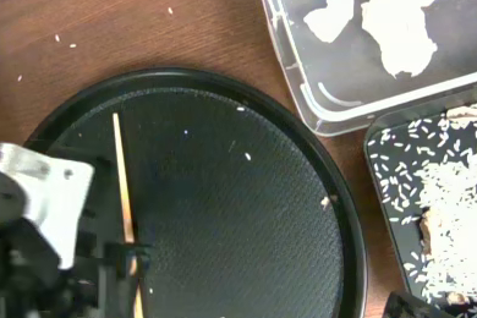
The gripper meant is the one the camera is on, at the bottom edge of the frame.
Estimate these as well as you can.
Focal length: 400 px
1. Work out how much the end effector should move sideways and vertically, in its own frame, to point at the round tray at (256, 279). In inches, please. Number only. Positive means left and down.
[-2.3, 6.8]
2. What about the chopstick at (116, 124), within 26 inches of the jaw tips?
yes
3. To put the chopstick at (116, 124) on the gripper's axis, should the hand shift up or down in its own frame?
down
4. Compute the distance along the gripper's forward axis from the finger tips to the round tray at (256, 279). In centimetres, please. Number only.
21.0
